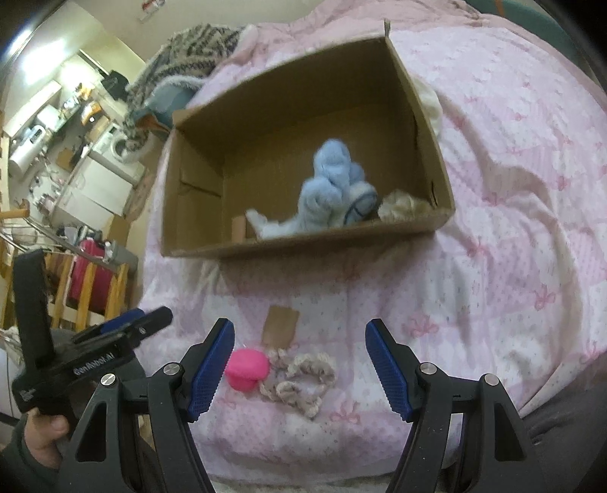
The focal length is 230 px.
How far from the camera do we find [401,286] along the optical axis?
19.4 centimetres

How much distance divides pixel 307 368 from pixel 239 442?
0.351ft

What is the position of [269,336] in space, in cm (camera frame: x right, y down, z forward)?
(-3.3, 7.6, 23.3)

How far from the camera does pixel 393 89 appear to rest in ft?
0.657

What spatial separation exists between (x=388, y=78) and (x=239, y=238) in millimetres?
272

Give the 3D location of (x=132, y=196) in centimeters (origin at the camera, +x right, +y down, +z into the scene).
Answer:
(-204.4, -80.1, 218.9)

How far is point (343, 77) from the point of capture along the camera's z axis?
192mm

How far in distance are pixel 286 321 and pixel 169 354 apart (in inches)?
7.80

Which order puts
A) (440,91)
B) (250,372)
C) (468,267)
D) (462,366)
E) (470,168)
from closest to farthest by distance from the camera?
(462,366) < (468,267) < (250,372) < (470,168) < (440,91)

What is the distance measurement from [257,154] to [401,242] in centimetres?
23.1

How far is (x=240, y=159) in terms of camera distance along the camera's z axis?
321mm

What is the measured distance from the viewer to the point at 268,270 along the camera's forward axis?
268 mm

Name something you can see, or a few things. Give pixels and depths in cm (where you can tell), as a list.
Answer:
- blue plush toy [330,189]: 18.7 cm
- beige twisted scrunchie [299,379]: 19.4 cm
- cream cloth [428,102]: 22.9 cm
- cardboard box [303,242]
- brown cardboard scrap [280,325]: 23.2 cm
- pink round toy [247,368]: 19.5 cm

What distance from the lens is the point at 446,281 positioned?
0.173 m

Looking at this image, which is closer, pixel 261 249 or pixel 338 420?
pixel 338 420

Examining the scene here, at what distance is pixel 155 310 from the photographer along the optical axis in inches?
6.91

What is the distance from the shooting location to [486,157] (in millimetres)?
194

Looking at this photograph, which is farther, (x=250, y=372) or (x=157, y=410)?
(x=250, y=372)
